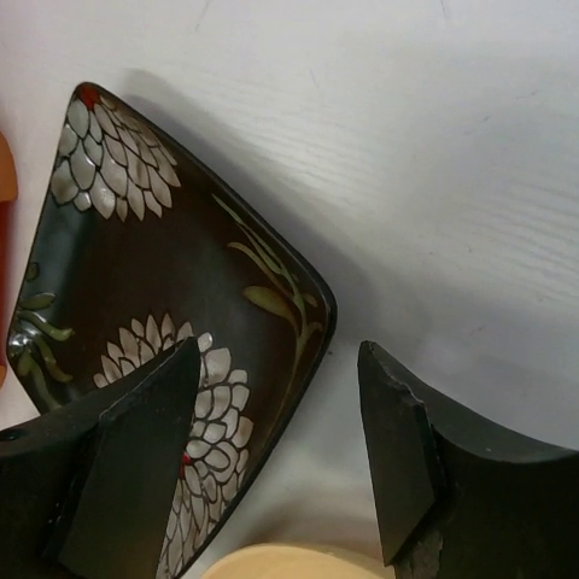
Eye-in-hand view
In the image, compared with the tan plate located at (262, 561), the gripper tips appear higher.
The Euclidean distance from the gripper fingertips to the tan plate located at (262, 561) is 112 mm.
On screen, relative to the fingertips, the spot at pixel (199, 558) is lower.
